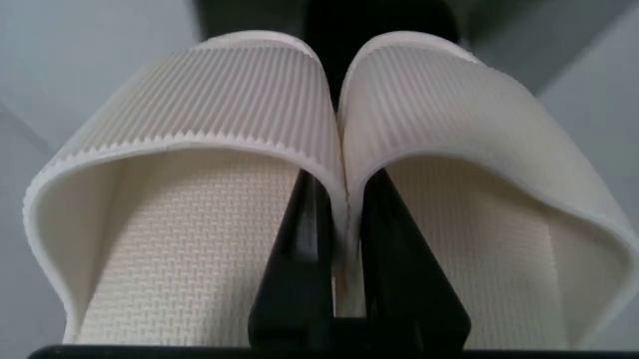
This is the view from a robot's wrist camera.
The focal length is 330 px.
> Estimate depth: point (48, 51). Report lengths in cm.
25.1
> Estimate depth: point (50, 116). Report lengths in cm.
33.1
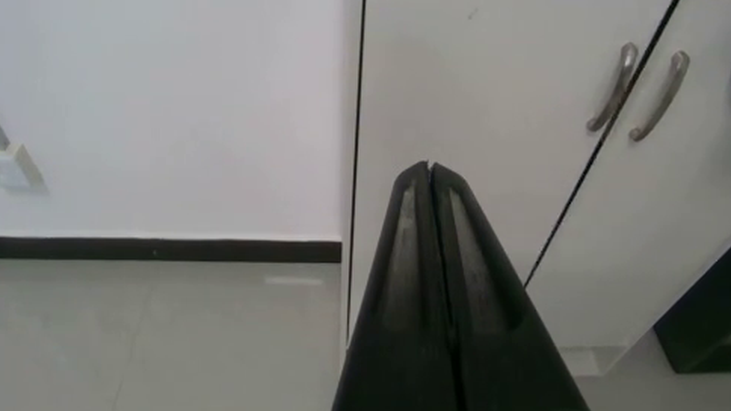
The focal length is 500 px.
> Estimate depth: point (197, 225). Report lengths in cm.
108.6
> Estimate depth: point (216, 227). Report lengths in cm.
109.2
